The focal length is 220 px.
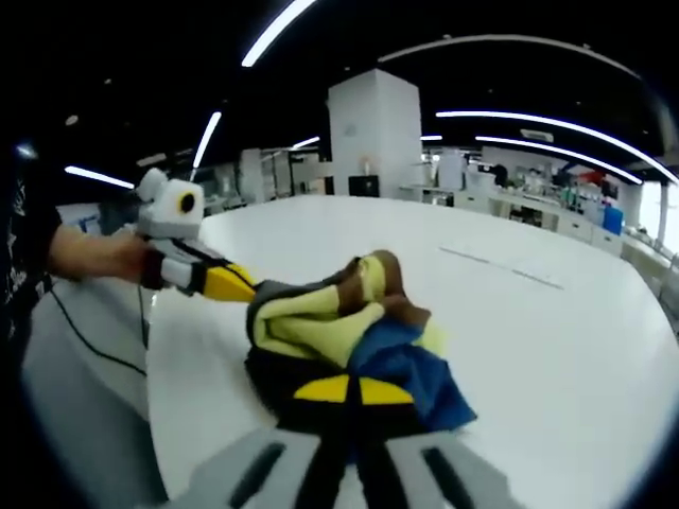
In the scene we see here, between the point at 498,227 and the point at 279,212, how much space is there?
3.202ft

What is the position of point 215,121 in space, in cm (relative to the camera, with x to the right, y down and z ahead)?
(-277.2, -316.4, 321.8)

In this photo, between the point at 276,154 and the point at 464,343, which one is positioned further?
the point at 276,154

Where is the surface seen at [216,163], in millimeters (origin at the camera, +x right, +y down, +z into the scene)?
(-3434, -2845, 4553)

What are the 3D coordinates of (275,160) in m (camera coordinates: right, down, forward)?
(-1.971, -3.014, 5.206)

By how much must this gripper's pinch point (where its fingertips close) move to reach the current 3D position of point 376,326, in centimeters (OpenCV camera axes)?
(0.5, -2.3, 0.5)

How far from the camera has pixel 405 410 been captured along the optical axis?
0.08 metres

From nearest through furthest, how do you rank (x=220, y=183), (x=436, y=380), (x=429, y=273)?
1. (x=436, y=380)
2. (x=429, y=273)
3. (x=220, y=183)

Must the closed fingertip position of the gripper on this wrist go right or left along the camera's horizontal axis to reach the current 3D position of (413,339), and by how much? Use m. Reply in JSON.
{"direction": "right", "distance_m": 0.029}

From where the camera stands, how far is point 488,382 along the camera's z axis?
6.15 inches

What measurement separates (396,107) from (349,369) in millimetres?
3489

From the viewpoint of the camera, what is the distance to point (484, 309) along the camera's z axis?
257 millimetres

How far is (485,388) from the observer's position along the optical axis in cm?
15.1

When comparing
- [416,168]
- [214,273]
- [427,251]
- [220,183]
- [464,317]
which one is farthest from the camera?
[220,183]

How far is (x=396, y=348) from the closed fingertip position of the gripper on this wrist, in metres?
0.02

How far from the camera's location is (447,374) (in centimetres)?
12.9

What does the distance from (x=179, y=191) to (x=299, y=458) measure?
25.2 centimetres

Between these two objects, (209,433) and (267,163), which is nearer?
(209,433)

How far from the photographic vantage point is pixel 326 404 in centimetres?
8.0

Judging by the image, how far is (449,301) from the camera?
280 millimetres

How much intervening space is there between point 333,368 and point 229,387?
0.12 metres

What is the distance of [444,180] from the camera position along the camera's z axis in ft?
7.29

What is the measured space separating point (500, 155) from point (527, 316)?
6411 mm

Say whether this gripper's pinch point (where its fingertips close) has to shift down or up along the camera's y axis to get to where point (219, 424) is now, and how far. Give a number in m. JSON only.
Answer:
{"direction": "down", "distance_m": 0.074}

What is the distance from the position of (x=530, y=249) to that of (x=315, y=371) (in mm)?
608

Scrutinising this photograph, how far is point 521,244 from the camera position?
0.48m

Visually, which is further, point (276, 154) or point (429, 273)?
point (276, 154)
